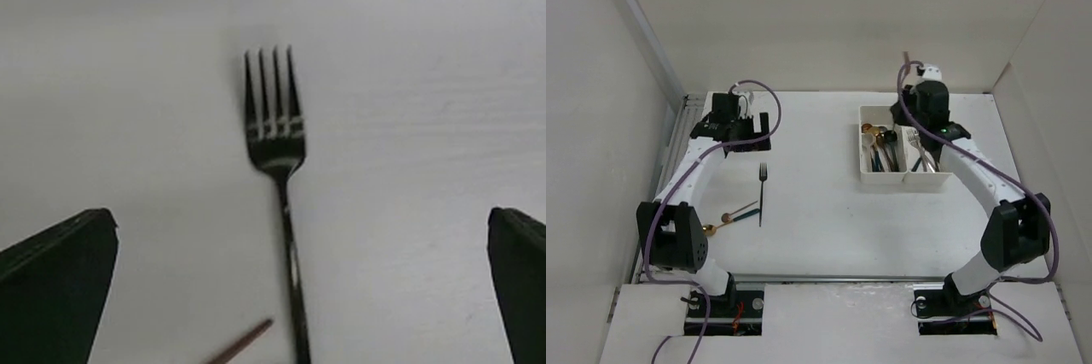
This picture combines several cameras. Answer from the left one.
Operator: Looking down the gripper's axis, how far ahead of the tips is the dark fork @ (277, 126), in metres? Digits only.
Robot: 0.106
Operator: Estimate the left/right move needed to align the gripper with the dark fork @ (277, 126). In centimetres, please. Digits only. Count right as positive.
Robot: -1.4
